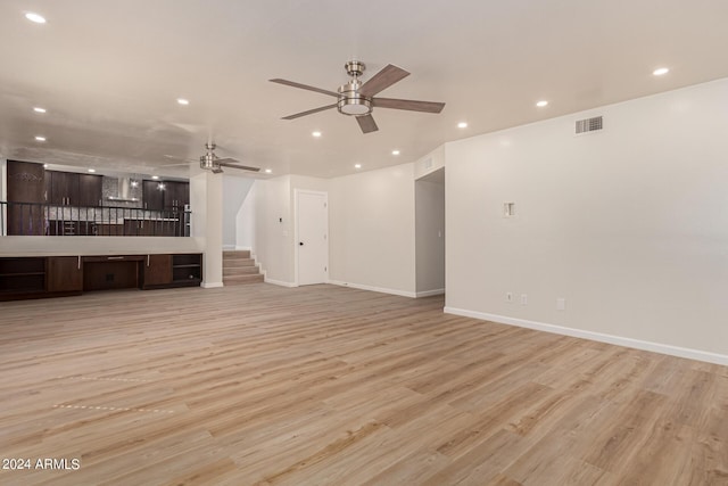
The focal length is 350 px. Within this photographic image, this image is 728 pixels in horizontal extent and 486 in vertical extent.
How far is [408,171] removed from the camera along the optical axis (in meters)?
7.04

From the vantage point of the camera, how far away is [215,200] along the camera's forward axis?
8.31 meters

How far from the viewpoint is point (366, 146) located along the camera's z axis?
580 centimetres

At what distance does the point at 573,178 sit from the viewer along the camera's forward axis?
4.21 meters

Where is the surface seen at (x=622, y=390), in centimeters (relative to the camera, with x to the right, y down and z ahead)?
(201, 115, 273)

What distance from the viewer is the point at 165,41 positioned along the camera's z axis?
8.90 feet

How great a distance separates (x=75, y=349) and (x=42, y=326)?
61.4 inches

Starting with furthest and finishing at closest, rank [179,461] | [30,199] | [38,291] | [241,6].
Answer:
[30,199]
[38,291]
[241,6]
[179,461]

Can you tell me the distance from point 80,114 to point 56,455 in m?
4.19

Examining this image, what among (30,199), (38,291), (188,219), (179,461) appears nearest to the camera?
(179,461)

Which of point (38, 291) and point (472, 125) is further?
point (38, 291)

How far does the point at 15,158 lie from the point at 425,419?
9.55 meters

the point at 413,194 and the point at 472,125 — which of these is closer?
the point at 472,125

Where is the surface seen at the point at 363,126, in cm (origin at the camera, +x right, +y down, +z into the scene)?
(-1, -117, 356)

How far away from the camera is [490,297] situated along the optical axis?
5043mm

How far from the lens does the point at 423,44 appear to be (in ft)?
8.99

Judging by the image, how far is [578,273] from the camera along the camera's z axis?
420 centimetres

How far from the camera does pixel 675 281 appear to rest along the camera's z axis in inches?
140

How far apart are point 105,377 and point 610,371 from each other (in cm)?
433

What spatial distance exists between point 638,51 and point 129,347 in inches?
213

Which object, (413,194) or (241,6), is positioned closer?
(241,6)

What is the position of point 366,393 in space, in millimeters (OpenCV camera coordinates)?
(21, 1125, 2635)

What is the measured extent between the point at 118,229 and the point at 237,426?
9936mm
